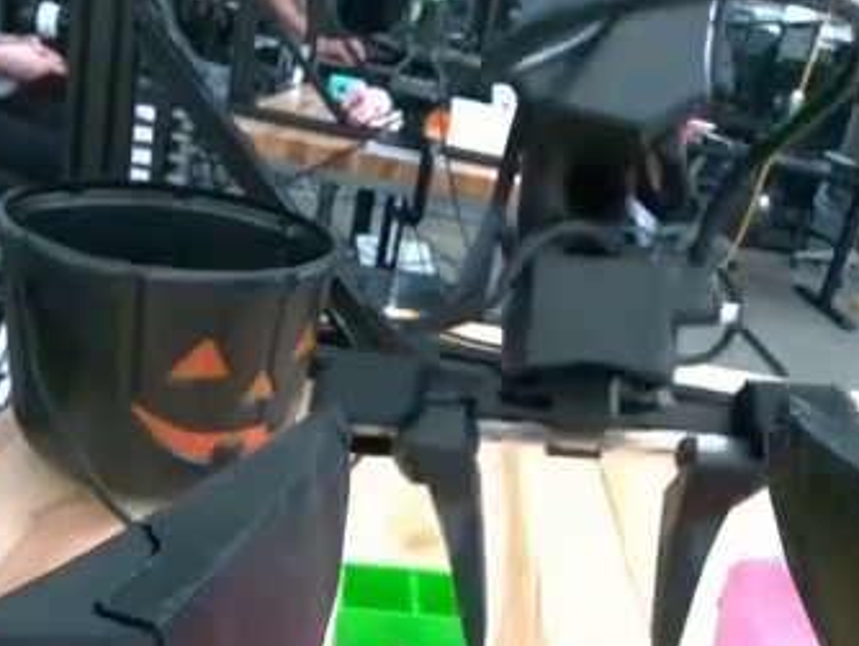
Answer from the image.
Prompt: Gripper-frame vertical error to the green brick at pixel [402, 618] (cm)? Digits only. Positive means down.
Response: +18.2

Prompt: left or right for the green brick at pixel [402, 618]
Response: left

Prompt: how far in front of the tool tip is the black round bowl at pixel [163, 333], along the approach
[cm] Digits only.
Response: 25.3

Prompt: Horizontal alignment with the black round bowl at pixel [163, 333] requires moving which way, left or right?
Response: left

Prompt: How far forward is the green brick at pixel [402, 618], measured from the fingertips along where the gripper points (cm)? Digits only.
Response: 17.8

